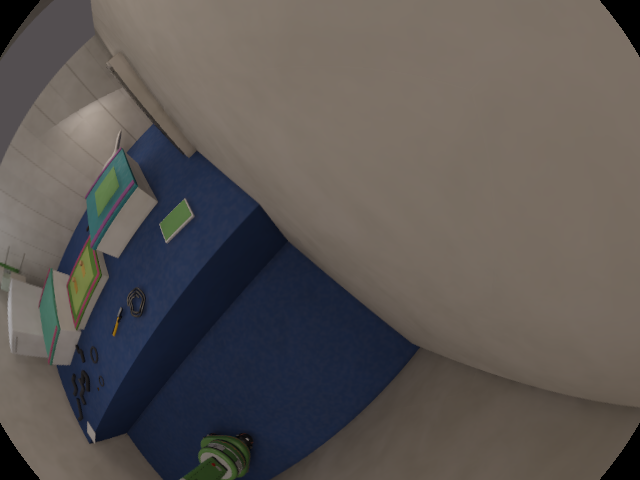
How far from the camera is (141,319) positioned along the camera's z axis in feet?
4.118

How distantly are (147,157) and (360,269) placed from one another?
260.5 centimetres

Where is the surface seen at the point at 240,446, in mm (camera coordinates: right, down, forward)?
(-708, 1839, 1276)

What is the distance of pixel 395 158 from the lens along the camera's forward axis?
0.216 meters

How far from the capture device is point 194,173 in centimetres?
162.9

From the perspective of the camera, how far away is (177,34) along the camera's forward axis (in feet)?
0.778

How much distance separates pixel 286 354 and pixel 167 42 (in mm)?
2111

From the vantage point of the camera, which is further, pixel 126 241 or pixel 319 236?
pixel 126 241

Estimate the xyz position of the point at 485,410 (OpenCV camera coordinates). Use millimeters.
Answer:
(630, 649, 495)

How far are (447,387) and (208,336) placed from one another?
6.874 ft

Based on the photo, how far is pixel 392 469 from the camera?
592 mm

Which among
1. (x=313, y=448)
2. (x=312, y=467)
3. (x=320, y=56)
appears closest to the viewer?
(x=320, y=56)

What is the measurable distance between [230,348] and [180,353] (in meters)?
0.546

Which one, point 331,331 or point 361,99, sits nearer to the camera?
point 361,99

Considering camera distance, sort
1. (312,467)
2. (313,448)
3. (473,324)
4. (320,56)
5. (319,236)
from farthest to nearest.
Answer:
(313,448)
(312,467)
(319,236)
(473,324)
(320,56)

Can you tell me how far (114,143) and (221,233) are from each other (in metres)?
2.653

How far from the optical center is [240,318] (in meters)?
1.937

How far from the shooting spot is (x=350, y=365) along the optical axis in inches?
66.41

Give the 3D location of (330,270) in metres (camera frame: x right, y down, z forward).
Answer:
(0.073, 0.213, 1.538)

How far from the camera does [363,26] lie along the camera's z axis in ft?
0.349

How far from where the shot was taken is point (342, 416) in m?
1.526

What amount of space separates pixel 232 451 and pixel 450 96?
7.626 ft
